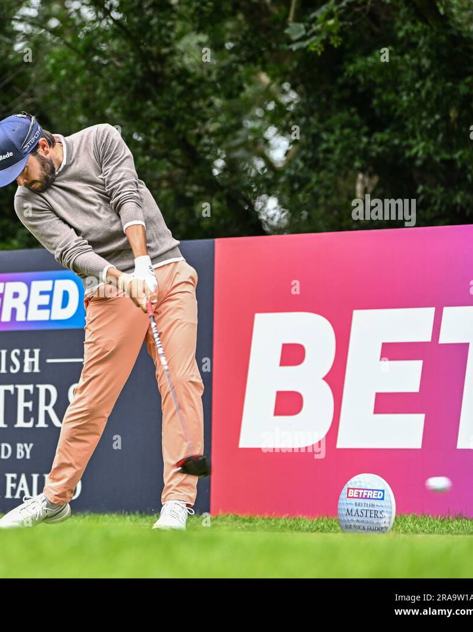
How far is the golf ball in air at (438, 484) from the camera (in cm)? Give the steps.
Endpoints: (425, 484), (452, 484)
Physical span ≈ 12.0 cm
Apparent span = 452 - 425 = 27 px
Focal length ≈ 2130 px
Depth = focal length * physical span / apparent span = 2130 * 12.0 / 27 = 946.7 cm
